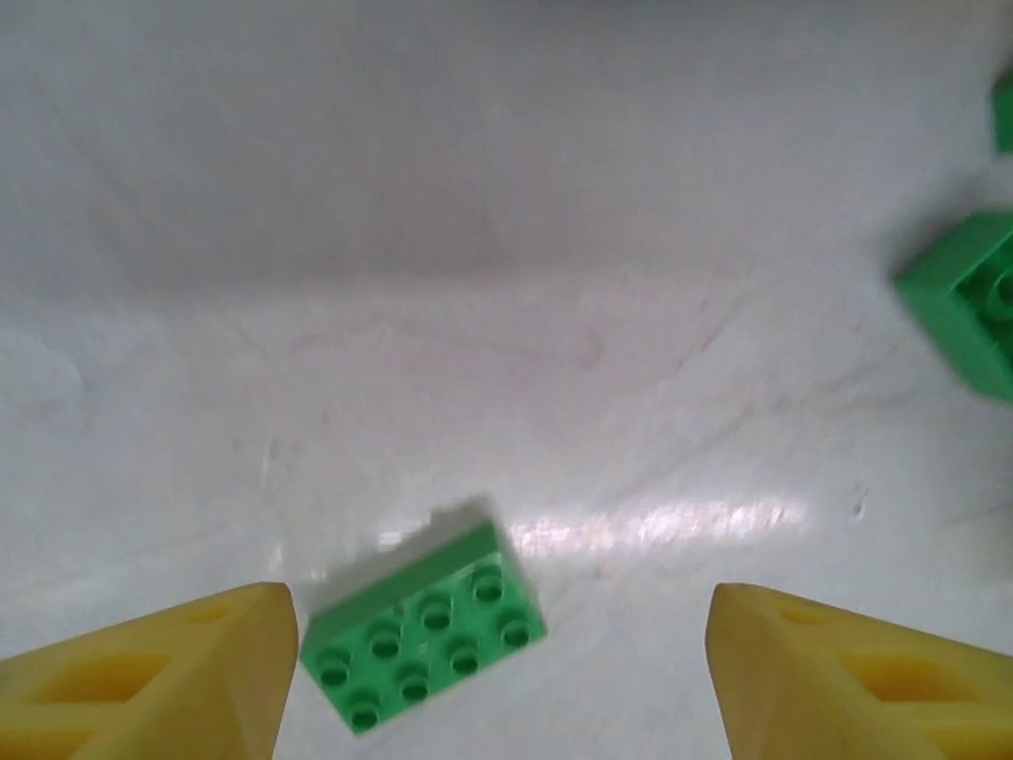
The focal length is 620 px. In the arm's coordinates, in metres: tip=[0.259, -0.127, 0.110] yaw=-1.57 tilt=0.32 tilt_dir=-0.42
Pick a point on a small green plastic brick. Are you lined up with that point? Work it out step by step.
Small green plastic brick: at (455, 610)
Spot straight below the gripper: (457, 451)
Offset right in the picture ≈ -0.003 m
Offset up in the picture ≈ -0.041 m
Picture right, in the arm's axes = (cos(yaw), sin(yaw)) = (cos(-1.57), sin(-1.57)) = (0.001, -1.000)
Picture up, in the arm's axes = (-sin(yaw), cos(yaw)) = (1.000, 0.001)
Move = offset right · picture right + offset up · picture up = -0.003 · (0.001, -1.000) + (-0.041) · (1.000, 0.001) = (-0.041, 0.003) m
New position = tip + move = (0.259, -0.127) + (-0.041, 0.003) = (0.218, -0.124) m
Length of the move = √((-0.041)² + 0.003²) = 0.041 m
Lined up (within 0.02 m)? 0.041 ≥ 0.02, so no
